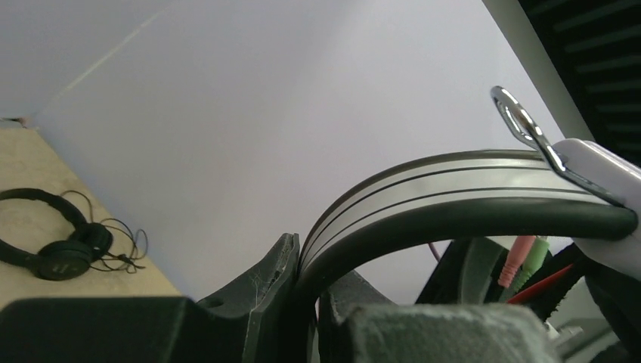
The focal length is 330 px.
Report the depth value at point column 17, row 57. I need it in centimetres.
53.4
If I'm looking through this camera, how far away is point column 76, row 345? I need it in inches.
1.2
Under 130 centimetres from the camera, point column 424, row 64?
Yes
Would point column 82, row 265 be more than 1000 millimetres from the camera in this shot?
No
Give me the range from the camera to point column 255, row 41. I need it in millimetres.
692
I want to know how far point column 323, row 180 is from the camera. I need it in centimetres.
74.5
